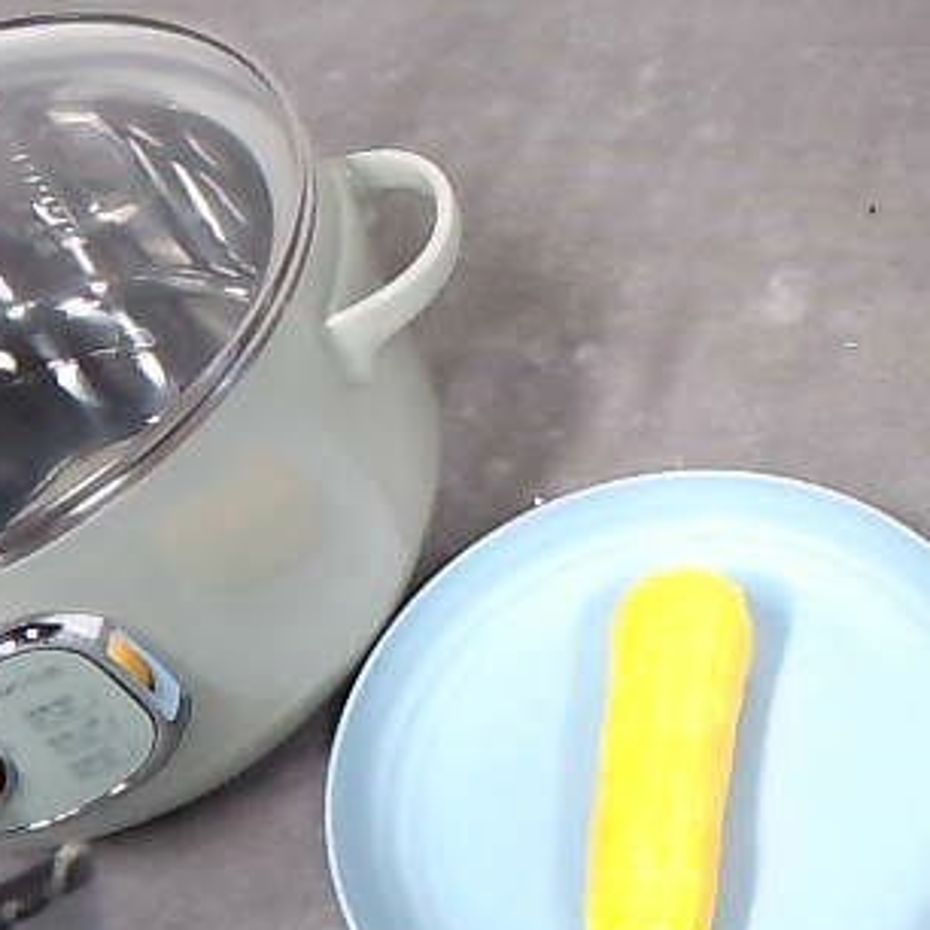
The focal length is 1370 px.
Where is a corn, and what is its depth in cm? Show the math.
Location: (667, 791)
Edge pixels: (595, 789), (728, 805)
Size in pixels = √((728 - 595)² + (805 - 789)²) = 134 px
True size ≈ 3.6 cm
Depth = focal length × true size / size in pixels = 1370 × 3.6 / 134 = 36.8 cm
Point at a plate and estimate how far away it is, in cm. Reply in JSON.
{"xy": [882, 809], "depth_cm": 38.8}
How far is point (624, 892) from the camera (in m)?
0.35
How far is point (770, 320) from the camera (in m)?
0.51
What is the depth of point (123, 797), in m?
0.39
